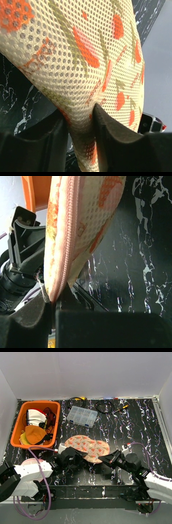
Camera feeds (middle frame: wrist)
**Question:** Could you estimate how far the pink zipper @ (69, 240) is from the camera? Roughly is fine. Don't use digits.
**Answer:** Nine centimetres.

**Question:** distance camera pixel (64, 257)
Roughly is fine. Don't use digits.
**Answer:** Ten centimetres.

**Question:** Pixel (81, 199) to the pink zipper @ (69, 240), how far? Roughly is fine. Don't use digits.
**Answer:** Two centimetres.

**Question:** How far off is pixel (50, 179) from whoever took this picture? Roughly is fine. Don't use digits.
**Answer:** Forty centimetres.

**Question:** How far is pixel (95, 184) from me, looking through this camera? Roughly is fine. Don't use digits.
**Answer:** Nine centimetres.

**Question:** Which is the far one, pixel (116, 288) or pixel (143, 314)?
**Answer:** Pixel (116, 288).

